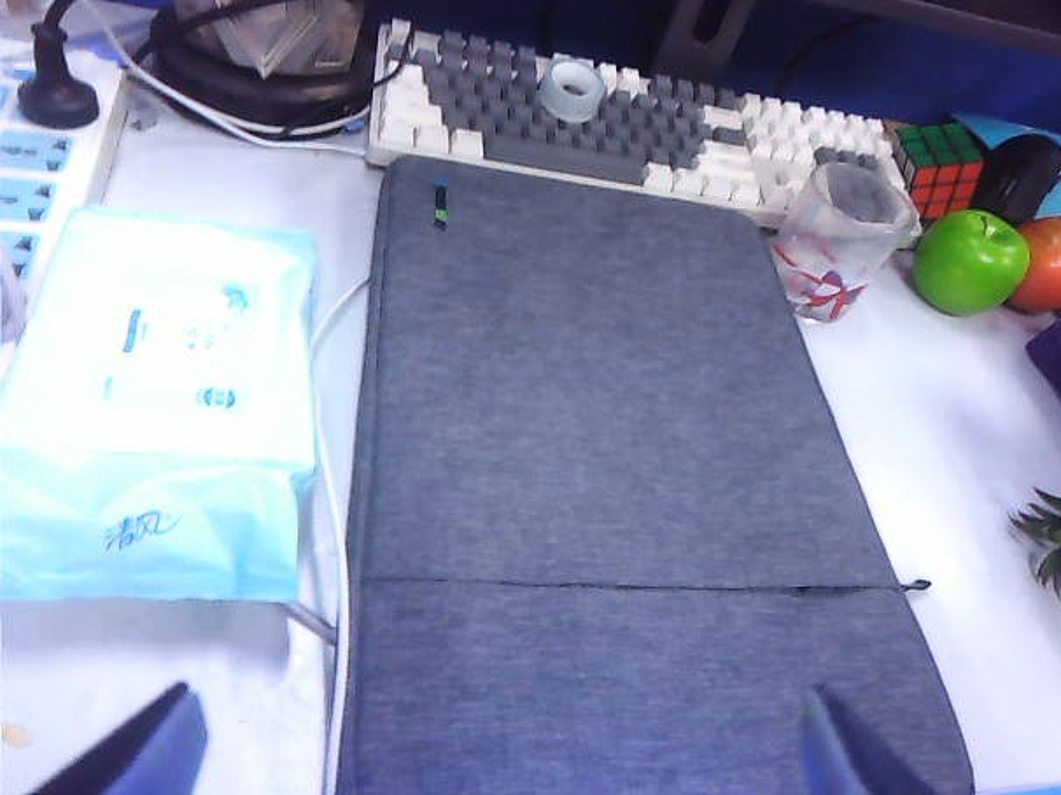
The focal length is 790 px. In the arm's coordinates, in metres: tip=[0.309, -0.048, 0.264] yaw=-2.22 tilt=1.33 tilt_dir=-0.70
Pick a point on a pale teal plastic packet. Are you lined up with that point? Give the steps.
Pale teal plastic packet: at (158, 422)
Going straight down, the gripper lands: below the image
Gap right in the image: about -0.125 m
Gap up in the image: about 0.174 m
Image right, in the arm's axes = (cos(yaw), sin(yaw)) = (cos(-2.22), sin(-2.22)) = (-0.605, -0.797)
Image up, in the arm's axes = (-sin(yaw), cos(yaw)) = (0.797, -0.605)
Move = gap right * image right + gap up * image up = -0.125 * (-0.605, -0.797) + 0.174 * (0.797, -0.605) = (0.214, -0.006) m
Goal = tip + move = (0.309, -0.048) + (0.214, -0.006) = (0.523, -0.054) m
Distance to move = sqrt(0.214^2 + (-0.006)^2) = 0.214 m
Lined up (within 0.02 m)? 0.214 >= 0.02, so no
